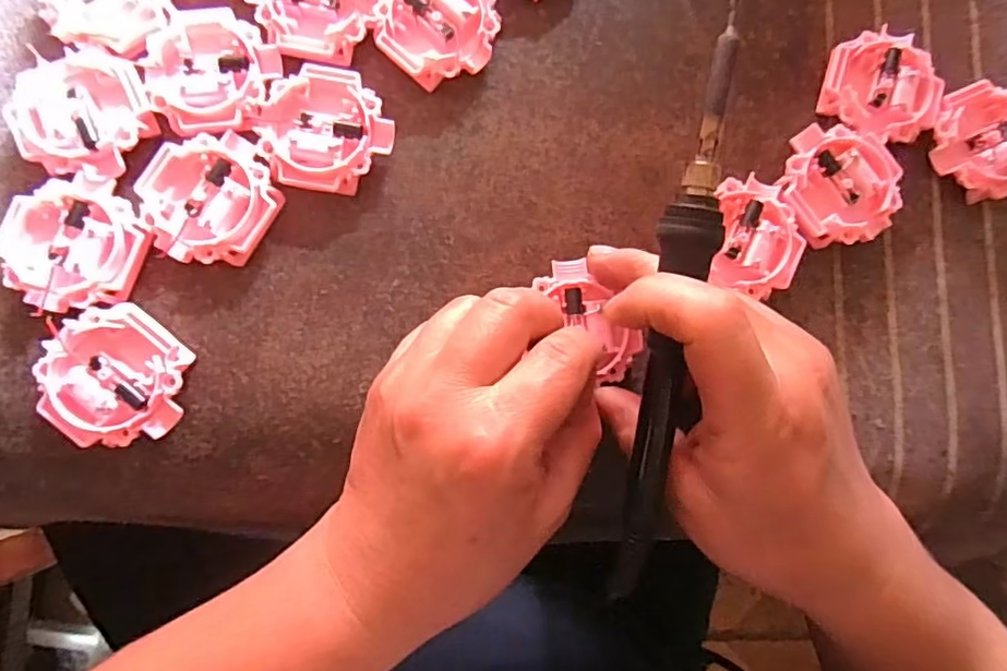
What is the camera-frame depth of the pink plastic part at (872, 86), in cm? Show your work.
Edge pixels: (820, 89), (944, 89)
Actual span across the view ≈ 5.8 cm
Span in pixels = 944 - 820 = 124 px
Focal length ≈ 620 px
Depth = focal length · actual span / span in pixels = 620 · 5.8 / 124 = 29.0 cm
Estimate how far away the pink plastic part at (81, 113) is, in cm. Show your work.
Edge pixels: (2, 113), (155, 113)
Actual span across the view ≈ 6.4 cm
Span in pixels = 155 - 2 = 153 px
Depth = focal length · actual span / span in pixels = 620 · 6.4 / 153 = 25.9 cm
